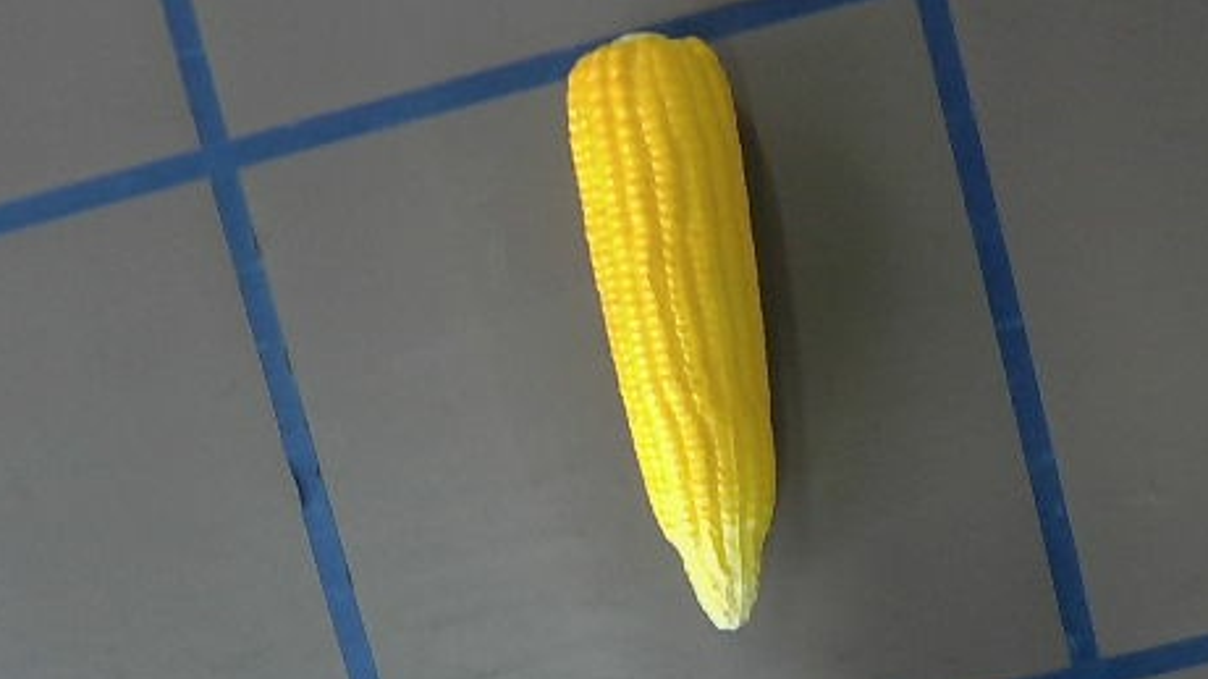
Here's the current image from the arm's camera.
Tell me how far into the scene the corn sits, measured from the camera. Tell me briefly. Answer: About 36.0 centimeters from the camera.
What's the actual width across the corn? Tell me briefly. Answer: roughly 4.8 centimeters
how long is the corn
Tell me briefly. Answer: 18.4 centimeters.
